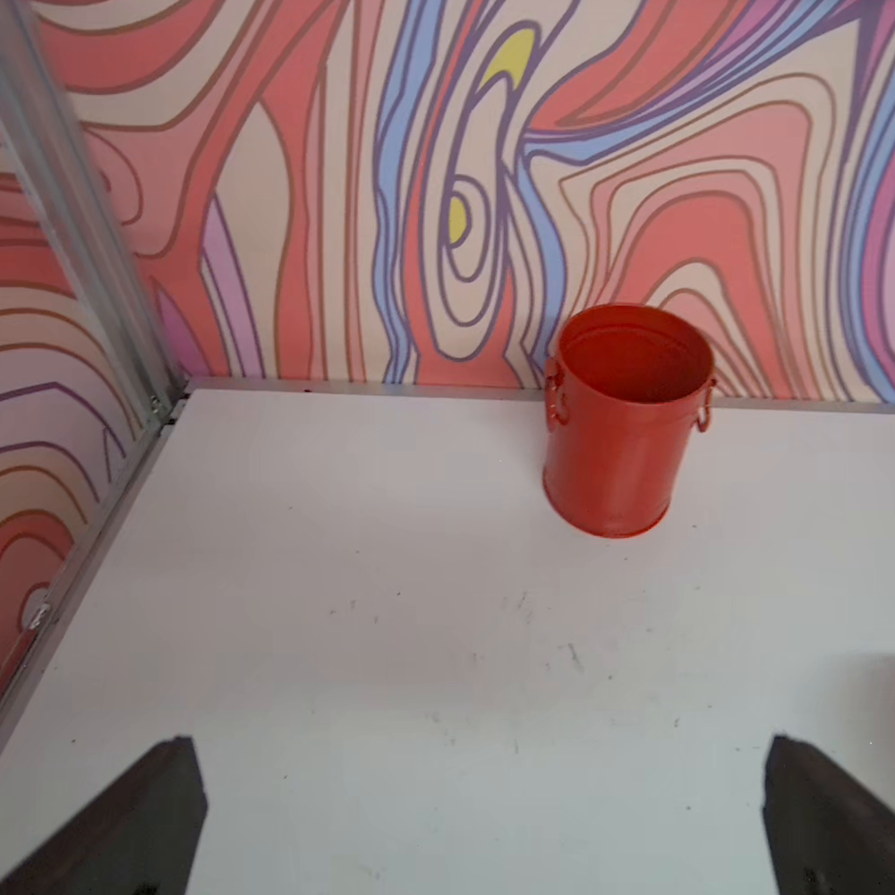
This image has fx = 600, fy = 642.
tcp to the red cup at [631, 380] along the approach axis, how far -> Close to 32.6 cm.
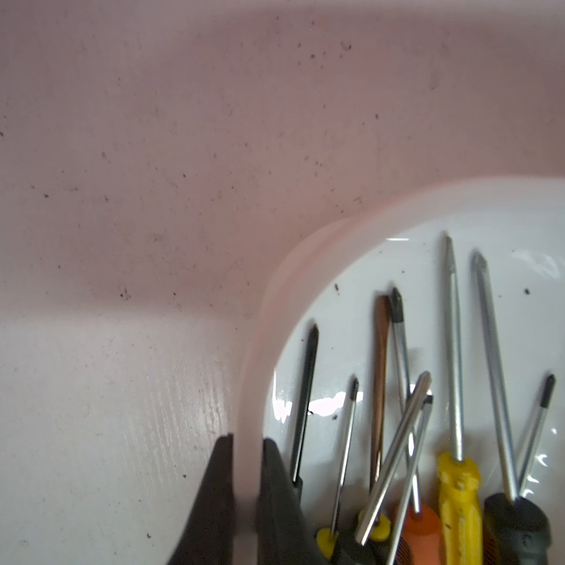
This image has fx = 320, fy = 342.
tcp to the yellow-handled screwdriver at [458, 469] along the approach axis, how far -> Close to 2.5 cm.
